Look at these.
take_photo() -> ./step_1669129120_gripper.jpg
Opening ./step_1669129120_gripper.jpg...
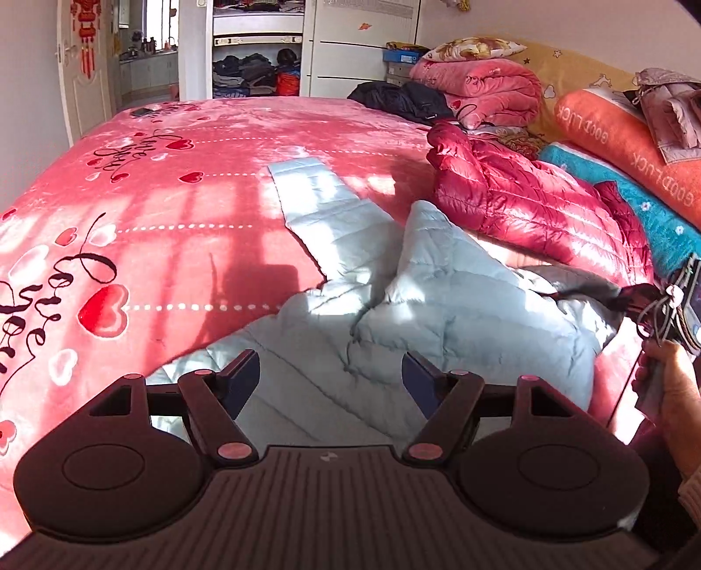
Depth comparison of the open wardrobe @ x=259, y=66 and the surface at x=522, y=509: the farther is the open wardrobe @ x=259, y=66.
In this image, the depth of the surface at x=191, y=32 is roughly 66 inches.
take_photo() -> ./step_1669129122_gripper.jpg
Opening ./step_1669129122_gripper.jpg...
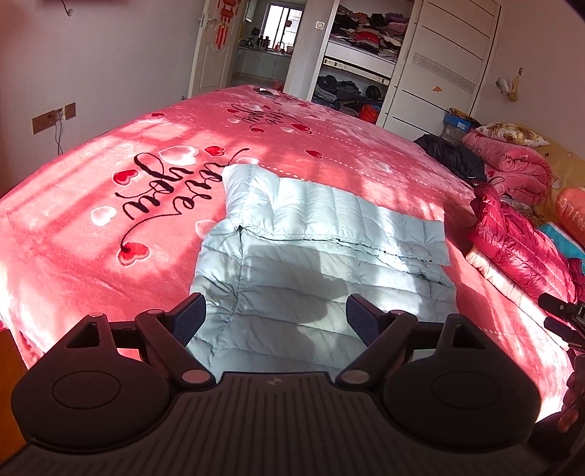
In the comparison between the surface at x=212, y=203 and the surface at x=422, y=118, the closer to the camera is the surface at x=212, y=203.
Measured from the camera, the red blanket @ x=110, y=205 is 15 inches away.
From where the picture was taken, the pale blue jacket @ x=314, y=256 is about 15 inches away.
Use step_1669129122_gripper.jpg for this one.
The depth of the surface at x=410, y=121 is 87 inches.
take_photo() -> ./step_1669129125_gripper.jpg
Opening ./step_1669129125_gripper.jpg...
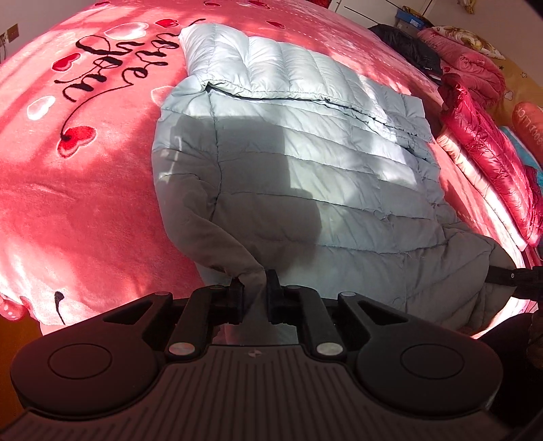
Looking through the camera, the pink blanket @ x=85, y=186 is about 7 inches away.
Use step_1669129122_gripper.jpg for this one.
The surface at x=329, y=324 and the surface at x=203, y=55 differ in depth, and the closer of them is the surface at x=329, y=324.
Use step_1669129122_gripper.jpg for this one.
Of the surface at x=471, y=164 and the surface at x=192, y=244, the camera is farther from the surface at x=471, y=164.
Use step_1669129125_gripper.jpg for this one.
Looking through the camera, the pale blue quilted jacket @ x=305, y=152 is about 9 inches away.
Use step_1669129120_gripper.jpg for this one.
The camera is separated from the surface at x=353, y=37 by 74 inches.
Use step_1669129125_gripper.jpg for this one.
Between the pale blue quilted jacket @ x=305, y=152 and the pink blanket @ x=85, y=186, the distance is 8 inches.
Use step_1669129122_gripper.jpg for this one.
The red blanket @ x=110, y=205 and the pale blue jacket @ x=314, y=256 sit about 13 inches from each other.
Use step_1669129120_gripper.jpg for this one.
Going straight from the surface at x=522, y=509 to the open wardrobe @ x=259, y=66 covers 104 inches.
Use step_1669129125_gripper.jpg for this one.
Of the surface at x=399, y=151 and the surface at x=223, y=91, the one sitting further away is the surface at x=399, y=151.
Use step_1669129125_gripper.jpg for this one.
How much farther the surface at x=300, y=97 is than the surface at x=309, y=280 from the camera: 4 inches.
